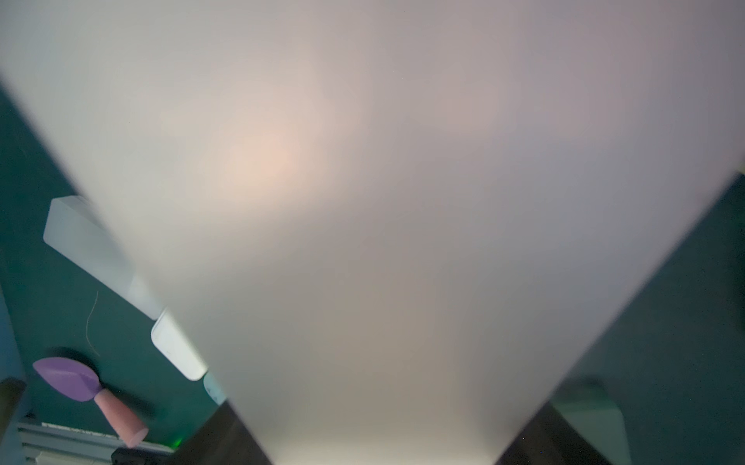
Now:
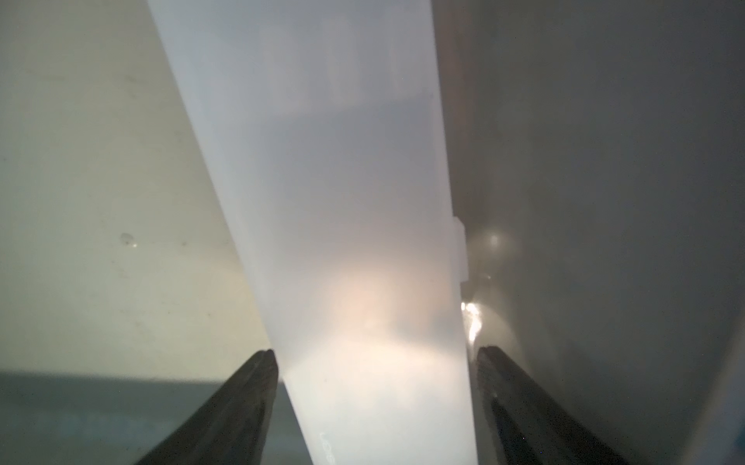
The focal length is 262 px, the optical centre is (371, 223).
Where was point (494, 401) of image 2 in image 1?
on the gripper
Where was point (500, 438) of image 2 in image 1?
on the gripper
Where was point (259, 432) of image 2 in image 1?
on the gripper
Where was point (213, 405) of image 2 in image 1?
on the gripper
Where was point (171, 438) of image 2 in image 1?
on the gripper
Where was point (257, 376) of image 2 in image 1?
on the gripper
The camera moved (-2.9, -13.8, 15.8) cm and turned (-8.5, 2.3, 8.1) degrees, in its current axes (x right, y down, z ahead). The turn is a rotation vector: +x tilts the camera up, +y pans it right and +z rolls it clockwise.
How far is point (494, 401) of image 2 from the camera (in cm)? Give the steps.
In image 1: it moves with the camera, so can't triangulate
Depth by eye ≈ 8.7 cm
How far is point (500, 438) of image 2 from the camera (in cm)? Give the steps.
In image 1: it moves with the camera, so can't triangulate
Depth by eye ≈ 8.2 cm
